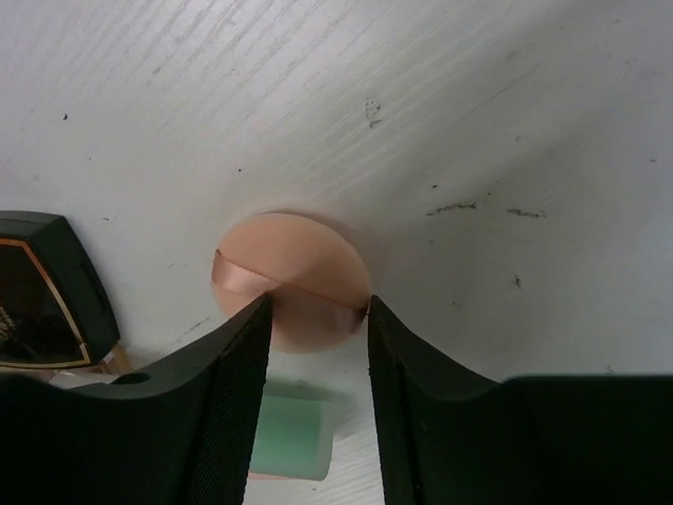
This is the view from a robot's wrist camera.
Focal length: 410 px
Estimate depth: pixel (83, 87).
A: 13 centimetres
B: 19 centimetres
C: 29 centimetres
A
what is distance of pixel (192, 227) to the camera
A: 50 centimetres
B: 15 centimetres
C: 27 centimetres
B
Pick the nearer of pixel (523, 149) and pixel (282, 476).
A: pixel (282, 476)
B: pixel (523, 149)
B
